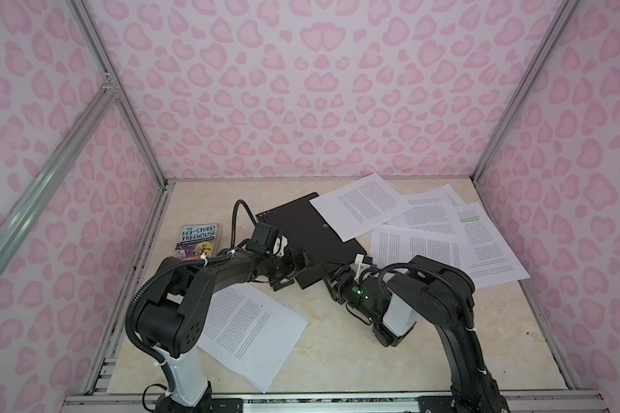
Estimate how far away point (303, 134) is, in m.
1.125
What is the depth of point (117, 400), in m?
0.783
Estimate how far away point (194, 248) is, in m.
1.014
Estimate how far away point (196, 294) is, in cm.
50.4
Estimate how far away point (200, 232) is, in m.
1.053
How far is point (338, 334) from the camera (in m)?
0.872
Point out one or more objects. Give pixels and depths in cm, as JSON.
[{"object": "white sheet green header", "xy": [490, 251], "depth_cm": 103.0}]
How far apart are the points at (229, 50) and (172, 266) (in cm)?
65.5
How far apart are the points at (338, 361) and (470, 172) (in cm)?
87.6
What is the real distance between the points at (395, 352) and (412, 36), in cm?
83.5
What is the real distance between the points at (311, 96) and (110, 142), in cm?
61.6
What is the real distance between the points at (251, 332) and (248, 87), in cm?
70.3
